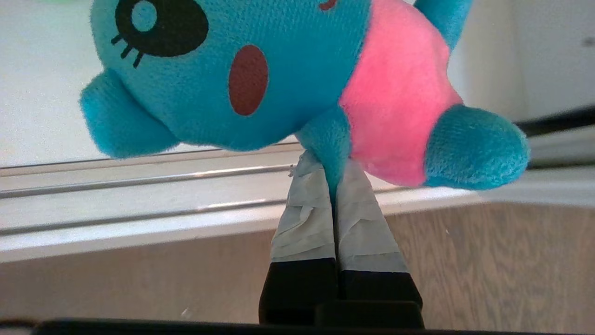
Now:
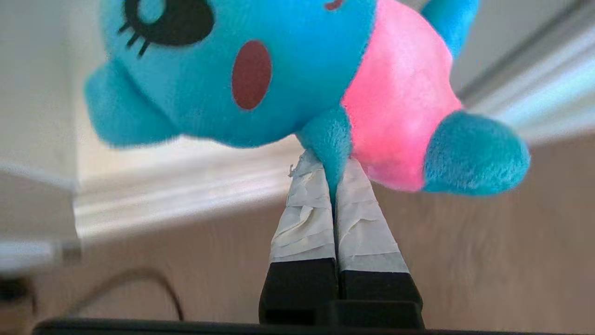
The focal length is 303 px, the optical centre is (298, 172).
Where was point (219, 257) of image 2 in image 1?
[151, 307]
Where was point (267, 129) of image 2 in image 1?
moved
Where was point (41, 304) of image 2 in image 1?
out of view
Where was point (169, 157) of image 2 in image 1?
[68, 145]
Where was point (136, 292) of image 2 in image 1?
out of view
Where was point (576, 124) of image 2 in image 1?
out of view
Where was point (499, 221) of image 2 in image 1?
[567, 285]
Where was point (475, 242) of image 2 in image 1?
[529, 311]
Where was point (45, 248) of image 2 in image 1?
out of view
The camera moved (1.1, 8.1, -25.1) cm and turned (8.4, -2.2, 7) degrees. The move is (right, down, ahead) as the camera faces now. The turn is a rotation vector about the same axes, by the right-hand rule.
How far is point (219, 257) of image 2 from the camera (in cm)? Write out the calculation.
Match in image 1: (151, 307)
Lens distortion: small
Without the rotation = (151, 307) rotated by (-8.4, 2.2, -7) degrees = (175, 379)
Parallax in y = 379 - 257 = 122 px
Pixels from centre = 379 - 172 = 207 px
Depth = (focal length * move down - pixels from centre * move ahead) / parallax = (303 * 8.1 - 207 * (-25.1)) / 122 = (2454.3 - (-5195.7)) / 122 = 7650 / 122 = 62.7 cm
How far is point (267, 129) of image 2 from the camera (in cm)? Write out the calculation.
Match in image 1: it moved, so can't triangulate
Estimated depth ~ 11.4 cm
